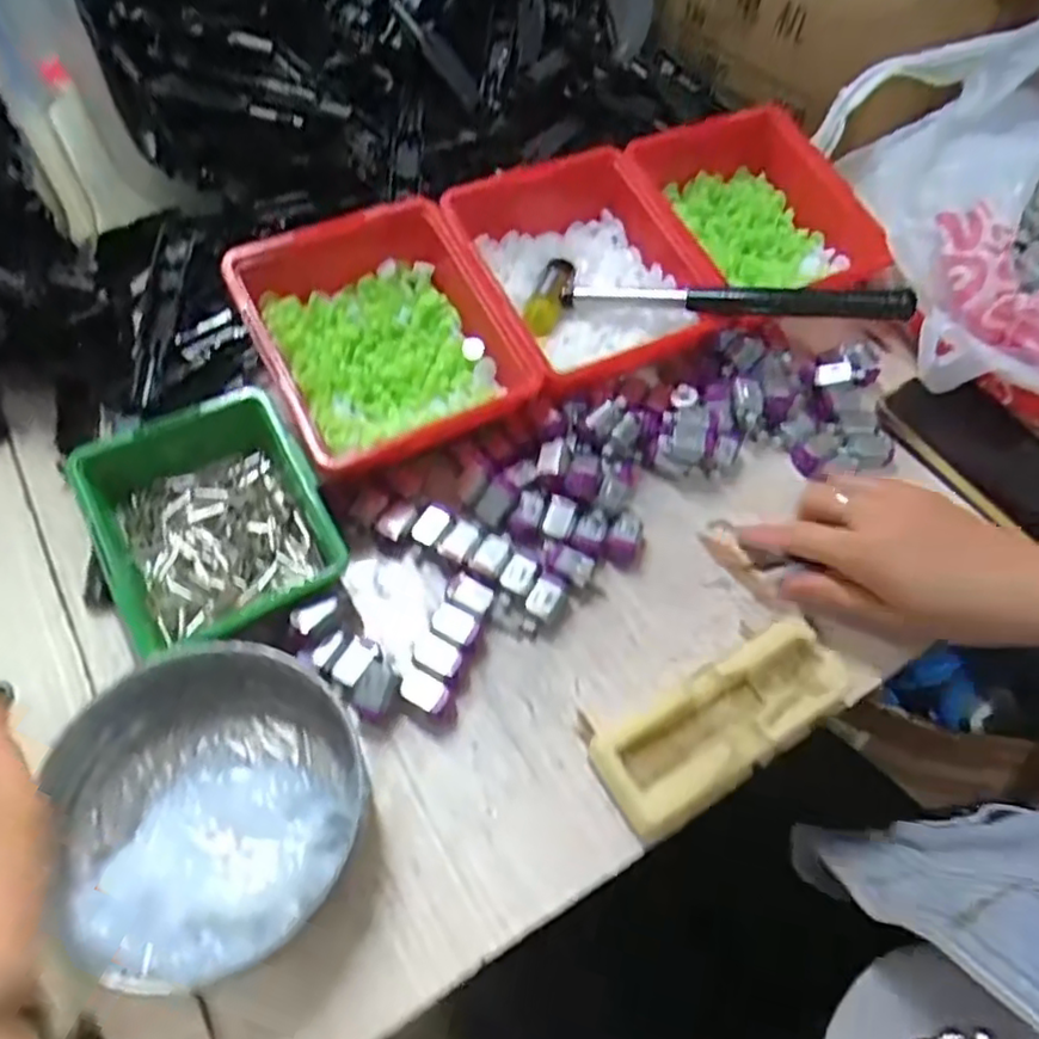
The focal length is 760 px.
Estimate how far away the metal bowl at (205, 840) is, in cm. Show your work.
Edges: (205, 641), (205, 986)
Actual size ≈ 15.9 cm
Size in pixels = 986 − 641 = 345 px
Depth = focal length × actual size / size in pixels = 760 × 15.9 / 345 = 35.0 cm
